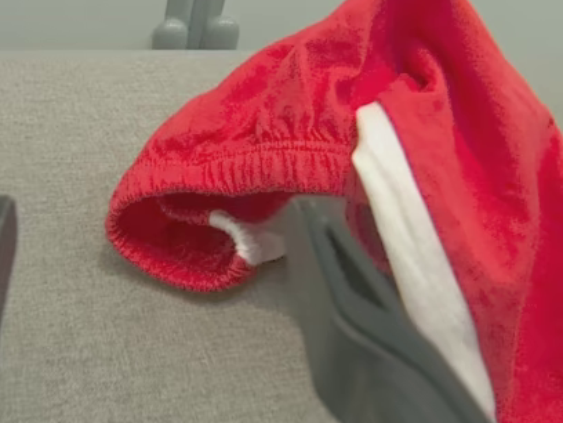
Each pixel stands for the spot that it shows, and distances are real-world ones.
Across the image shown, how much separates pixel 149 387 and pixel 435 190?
0.335ft

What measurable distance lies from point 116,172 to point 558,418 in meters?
0.18

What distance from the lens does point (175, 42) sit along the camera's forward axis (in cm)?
69.6

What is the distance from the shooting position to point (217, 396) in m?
0.21

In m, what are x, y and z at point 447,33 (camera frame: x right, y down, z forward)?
(0.050, -0.055, 0.221)

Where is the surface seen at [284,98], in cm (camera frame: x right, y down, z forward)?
(0.1, -3.5, 21.8)

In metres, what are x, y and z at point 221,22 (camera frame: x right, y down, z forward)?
(-0.064, -0.200, 0.715)

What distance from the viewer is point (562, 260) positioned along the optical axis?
0.732 ft

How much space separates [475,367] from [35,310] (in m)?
0.13

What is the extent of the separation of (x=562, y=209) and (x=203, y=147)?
0.11m

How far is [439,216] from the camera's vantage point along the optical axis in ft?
0.67

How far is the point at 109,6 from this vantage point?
64.6cm

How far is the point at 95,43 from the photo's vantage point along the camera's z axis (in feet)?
2.18

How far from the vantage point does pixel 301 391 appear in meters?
0.22

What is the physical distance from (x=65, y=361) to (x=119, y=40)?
53.2 centimetres

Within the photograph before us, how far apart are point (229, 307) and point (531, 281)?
0.09 meters

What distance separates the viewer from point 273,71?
0.23 m

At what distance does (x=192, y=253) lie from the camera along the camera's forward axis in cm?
24.2
